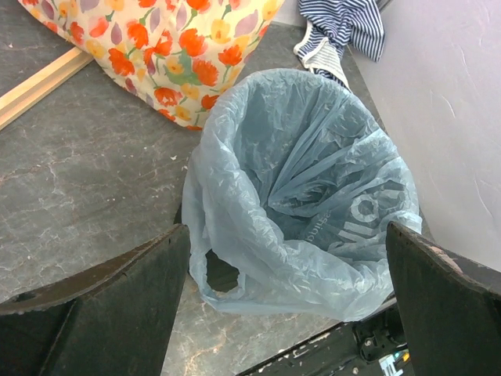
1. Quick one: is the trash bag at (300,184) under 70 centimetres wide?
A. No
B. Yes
B
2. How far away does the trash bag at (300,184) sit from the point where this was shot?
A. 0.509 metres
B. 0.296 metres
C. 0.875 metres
A
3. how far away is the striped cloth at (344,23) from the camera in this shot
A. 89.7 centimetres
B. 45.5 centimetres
A
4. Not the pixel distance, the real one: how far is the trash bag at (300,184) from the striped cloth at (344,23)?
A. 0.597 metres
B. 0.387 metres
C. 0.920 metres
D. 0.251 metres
A
